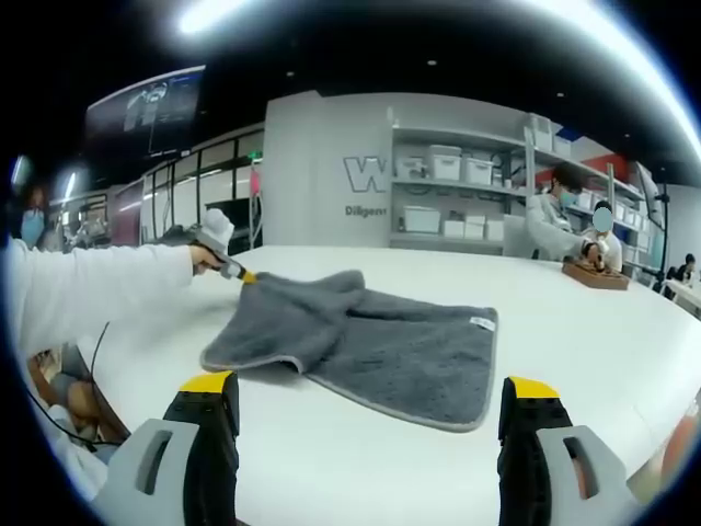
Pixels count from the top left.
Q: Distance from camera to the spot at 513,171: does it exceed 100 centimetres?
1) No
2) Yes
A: 2
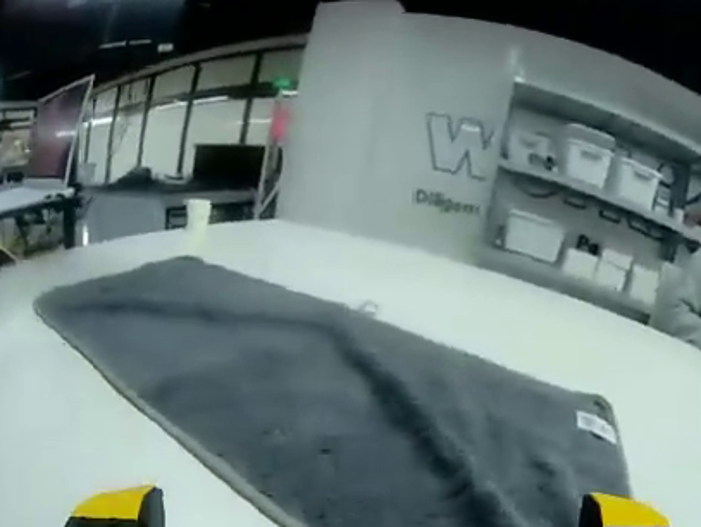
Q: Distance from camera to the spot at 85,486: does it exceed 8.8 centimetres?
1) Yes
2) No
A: 1
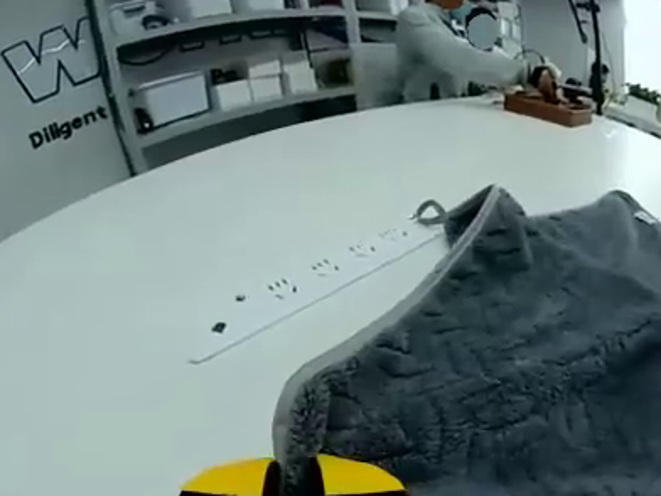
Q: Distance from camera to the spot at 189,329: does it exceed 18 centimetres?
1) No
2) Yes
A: 2
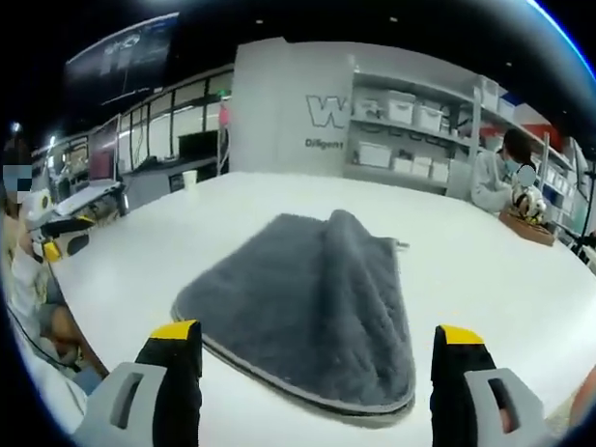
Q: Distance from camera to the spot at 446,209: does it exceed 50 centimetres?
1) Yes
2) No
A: 1
